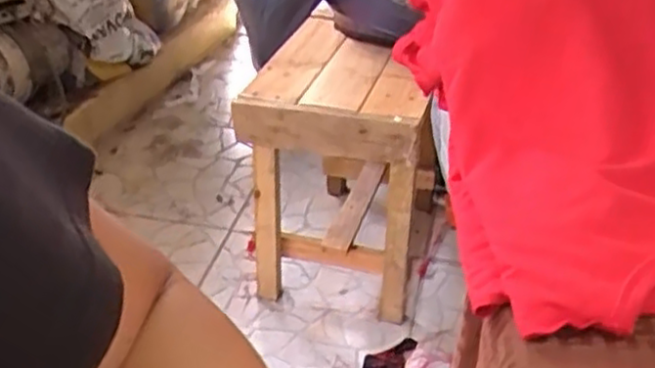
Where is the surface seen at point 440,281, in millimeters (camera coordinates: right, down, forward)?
(223, 192, 1437)

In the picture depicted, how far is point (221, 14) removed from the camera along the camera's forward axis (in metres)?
2.407

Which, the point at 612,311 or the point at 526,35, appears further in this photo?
the point at 526,35

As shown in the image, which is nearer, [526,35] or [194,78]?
[526,35]

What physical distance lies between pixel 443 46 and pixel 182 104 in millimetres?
1526

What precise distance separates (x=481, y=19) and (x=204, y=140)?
1.375 meters

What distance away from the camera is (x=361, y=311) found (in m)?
1.362

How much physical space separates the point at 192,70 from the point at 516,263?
6.334 feet

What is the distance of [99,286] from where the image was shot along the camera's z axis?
226 mm

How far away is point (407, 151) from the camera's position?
43.39 inches

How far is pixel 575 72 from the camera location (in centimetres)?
53.6

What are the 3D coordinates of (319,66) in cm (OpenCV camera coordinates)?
(-1.5, -20.8, 128.7)

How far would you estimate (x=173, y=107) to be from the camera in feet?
6.576

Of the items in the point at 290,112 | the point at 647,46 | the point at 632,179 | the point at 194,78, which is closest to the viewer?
the point at 632,179

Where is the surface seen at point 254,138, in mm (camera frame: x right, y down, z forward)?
(-119, -75, 1194)

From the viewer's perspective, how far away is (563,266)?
1.397 feet

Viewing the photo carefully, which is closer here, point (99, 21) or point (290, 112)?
point (290, 112)

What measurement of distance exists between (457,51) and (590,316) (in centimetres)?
26.1

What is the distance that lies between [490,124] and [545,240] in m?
0.126

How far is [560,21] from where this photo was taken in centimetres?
54.4

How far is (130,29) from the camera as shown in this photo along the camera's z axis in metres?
1.898

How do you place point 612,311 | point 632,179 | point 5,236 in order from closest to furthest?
point 5,236 < point 612,311 < point 632,179

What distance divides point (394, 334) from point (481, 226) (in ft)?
2.939
